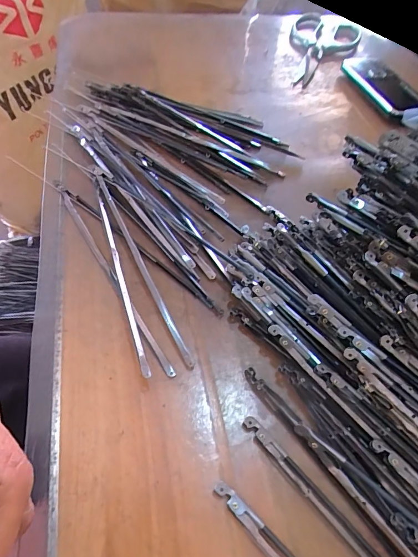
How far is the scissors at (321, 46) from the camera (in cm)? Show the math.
Edge pixels: (304, 13), (304, 89)
Physical span across the line of sight ≈ 10.2 cm
Apparent span = 89 - 13 = 76 px
Focal length ≈ 360 px
Depth = focal length * physical span / apparent span = 360 * 10.2 / 76 = 48.3 cm
